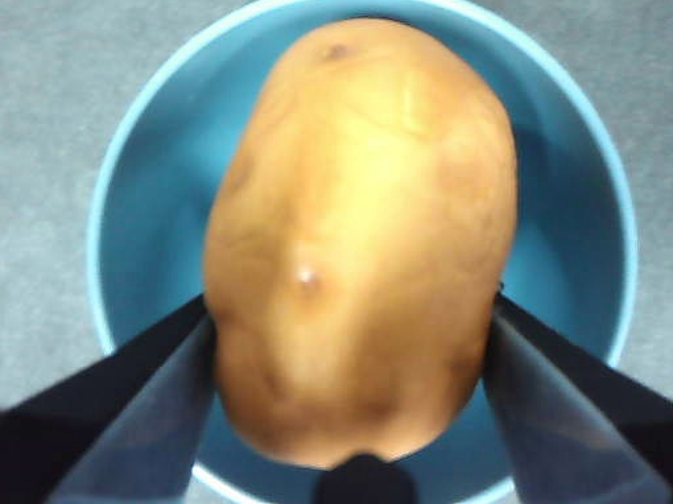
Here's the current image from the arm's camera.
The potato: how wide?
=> 2.1 inches.
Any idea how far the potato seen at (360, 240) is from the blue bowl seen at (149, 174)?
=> 3.0 inches.
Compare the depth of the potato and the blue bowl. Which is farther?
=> The blue bowl.
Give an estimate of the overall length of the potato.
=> 3.2 inches.
